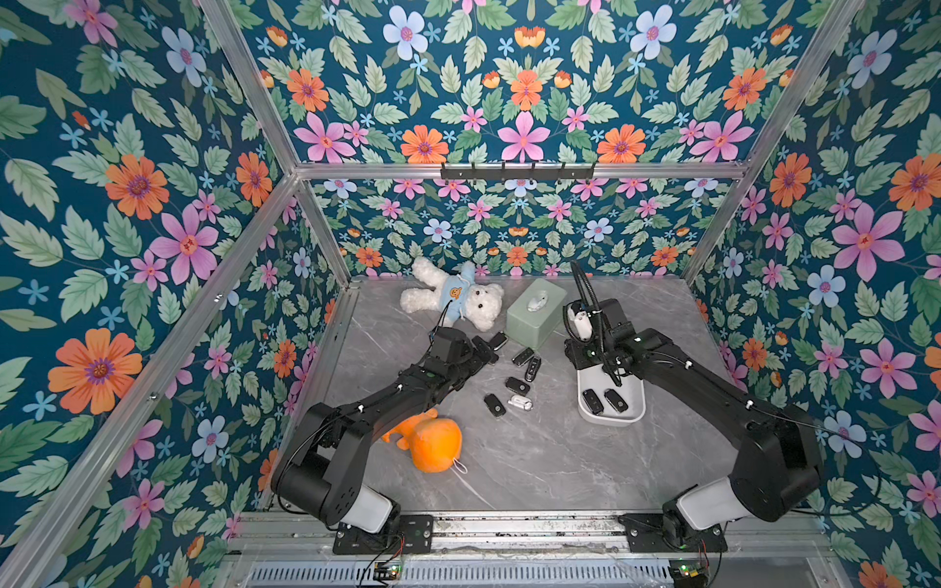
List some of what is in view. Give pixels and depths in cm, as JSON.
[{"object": "black key near box", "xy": [594, 404], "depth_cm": 92.1}, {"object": "black key", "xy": [613, 398], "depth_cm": 93.7}, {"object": "black VW key front", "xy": [496, 409], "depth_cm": 91.9}, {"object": "black chrome button key", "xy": [523, 356], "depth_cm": 100.7}, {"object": "green tissue box", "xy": [539, 308], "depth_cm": 104.8}, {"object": "black slim Porsche key", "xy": [533, 364], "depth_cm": 99.6}]
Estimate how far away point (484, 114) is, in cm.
84.9
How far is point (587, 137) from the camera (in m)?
0.897
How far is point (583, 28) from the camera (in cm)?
72.1
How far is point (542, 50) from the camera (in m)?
0.751
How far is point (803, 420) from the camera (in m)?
0.441
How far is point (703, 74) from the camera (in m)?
0.788
